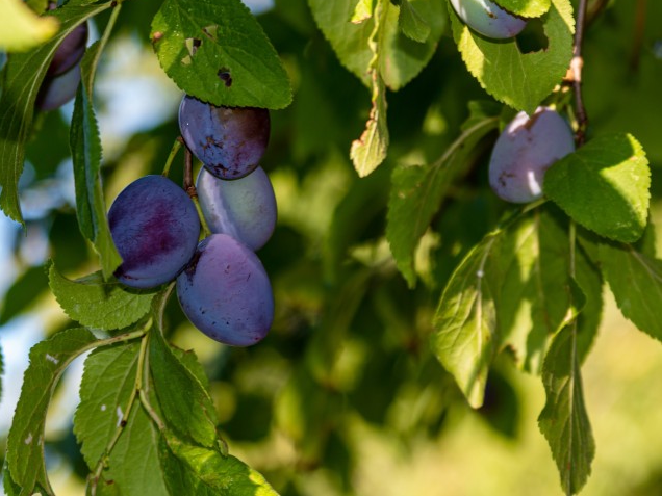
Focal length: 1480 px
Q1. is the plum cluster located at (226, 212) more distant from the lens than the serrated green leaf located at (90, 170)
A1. Yes

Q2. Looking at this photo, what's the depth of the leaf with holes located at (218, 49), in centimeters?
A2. ~53.3 cm

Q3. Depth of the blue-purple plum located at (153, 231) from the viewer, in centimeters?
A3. ~54.0 cm

